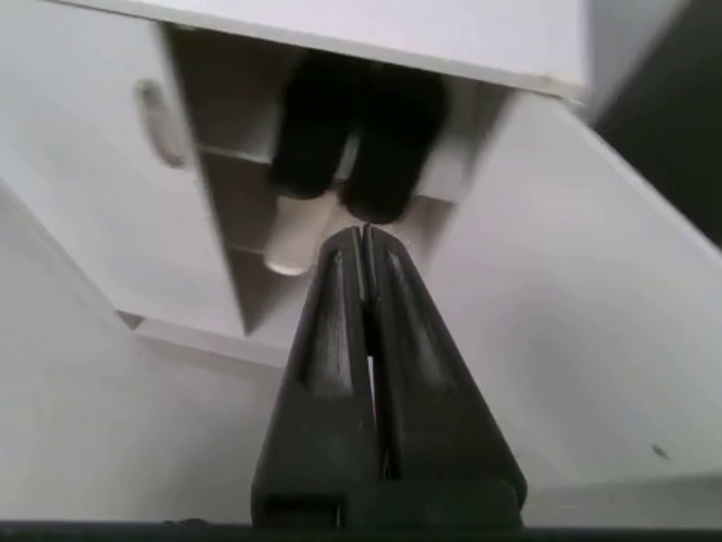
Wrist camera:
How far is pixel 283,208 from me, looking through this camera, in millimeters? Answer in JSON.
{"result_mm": 747}
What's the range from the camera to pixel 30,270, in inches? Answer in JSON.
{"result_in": 42}
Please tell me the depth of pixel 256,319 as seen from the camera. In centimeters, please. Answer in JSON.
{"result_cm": 96}
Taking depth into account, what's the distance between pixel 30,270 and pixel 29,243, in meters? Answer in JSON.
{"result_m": 0.06}
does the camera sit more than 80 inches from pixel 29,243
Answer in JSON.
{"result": false}
